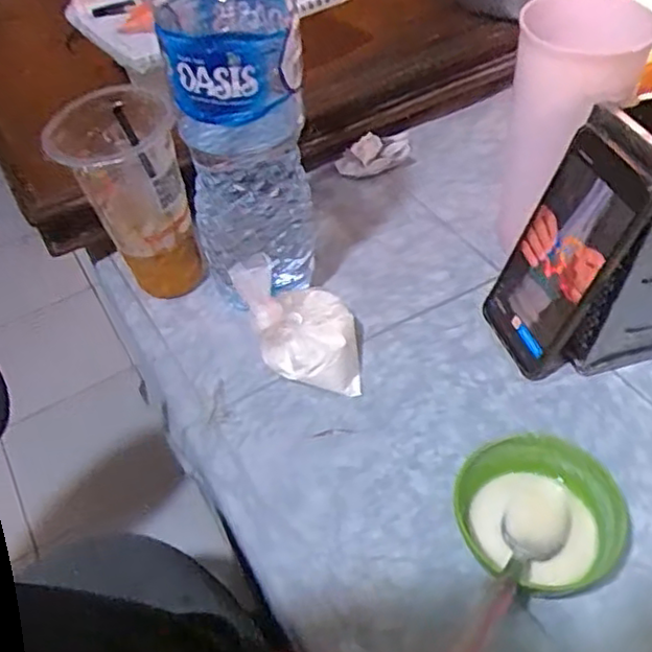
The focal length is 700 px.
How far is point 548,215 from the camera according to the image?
0.483m

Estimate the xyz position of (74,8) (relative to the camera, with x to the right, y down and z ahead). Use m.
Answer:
(-0.220, -0.278, 0.610)

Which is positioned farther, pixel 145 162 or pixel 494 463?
pixel 145 162

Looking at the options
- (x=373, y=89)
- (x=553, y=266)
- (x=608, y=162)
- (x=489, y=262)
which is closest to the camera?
(x=608, y=162)

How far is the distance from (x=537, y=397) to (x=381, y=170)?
29.2 centimetres

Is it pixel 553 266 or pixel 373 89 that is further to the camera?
pixel 373 89

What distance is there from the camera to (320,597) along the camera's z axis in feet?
1.361

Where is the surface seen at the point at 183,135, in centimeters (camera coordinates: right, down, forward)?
(-10.0, -13.4, 48.9)

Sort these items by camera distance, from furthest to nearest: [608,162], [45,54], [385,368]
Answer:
[45,54] → [385,368] → [608,162]

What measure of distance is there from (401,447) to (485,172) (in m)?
0.310

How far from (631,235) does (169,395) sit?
0.342 meters

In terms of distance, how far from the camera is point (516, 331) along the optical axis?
51.2 centimetres

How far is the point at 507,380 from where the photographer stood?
0.507 m

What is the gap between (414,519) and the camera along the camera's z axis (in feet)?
1.450

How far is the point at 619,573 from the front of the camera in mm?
412

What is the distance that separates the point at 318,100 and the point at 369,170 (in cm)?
8.1

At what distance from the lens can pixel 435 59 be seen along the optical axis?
2.267 ft

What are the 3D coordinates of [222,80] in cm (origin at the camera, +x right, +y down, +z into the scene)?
(-6.1, -14.5, 41.1)

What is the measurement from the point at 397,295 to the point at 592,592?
267 millimetres

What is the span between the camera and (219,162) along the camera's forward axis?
488mm

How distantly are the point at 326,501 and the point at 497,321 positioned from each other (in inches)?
7.51

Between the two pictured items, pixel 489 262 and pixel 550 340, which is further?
pixel 489 262

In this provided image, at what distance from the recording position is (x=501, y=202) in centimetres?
62.3
